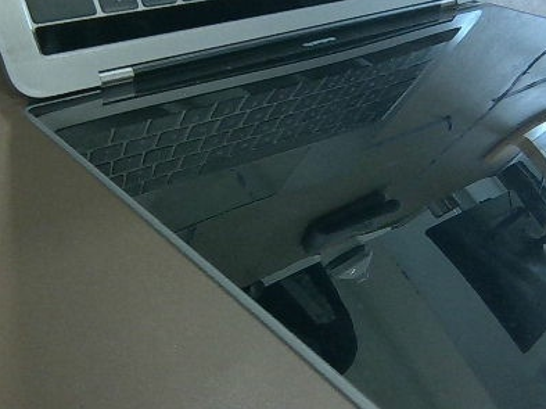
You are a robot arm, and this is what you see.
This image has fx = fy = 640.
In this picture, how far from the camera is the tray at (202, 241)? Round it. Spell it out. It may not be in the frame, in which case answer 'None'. None
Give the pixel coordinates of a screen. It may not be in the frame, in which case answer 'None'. (424, 251)
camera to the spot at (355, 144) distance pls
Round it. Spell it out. Nine inches
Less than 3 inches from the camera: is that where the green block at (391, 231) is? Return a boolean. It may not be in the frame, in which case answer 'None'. None
